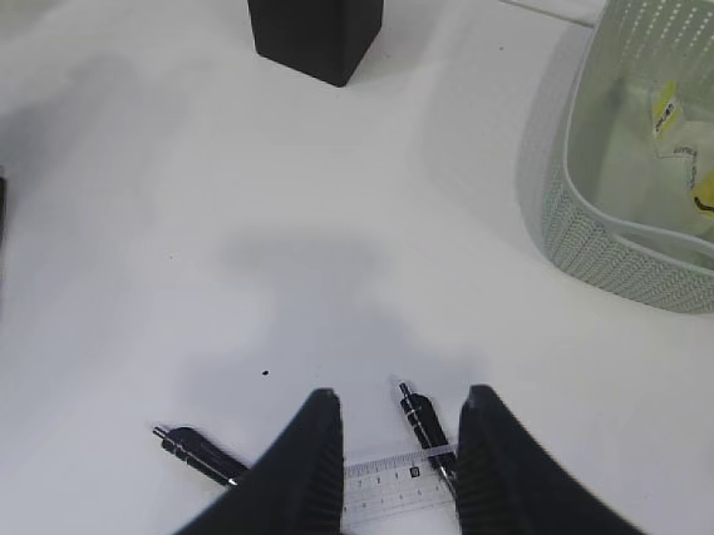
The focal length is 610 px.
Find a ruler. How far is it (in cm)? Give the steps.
Pixel: (394, 485)
Opposite edges: (392, 456), (403, 512)
Size in the image = √((403 - 392)² + (512 - 456)²) = 57 px
Actual size ≈ 2.9 cm
Depth = focal length · actual size / size in the image = 610 · 2.9 / 57 = 31.0 cm
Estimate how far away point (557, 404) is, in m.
0.365
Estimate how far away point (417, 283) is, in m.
0.393
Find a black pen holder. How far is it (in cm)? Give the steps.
Pixel: (321, 38)
Opposite edges: (256, 43), (370, 43)
Size in the image = 370 - 256 = 114 px
Actual size ≈ 8.3 cm
Depth = focal length · actual size / size in the image = 610 · 8.3 / 114 = 44.4 cm
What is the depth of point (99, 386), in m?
0.353
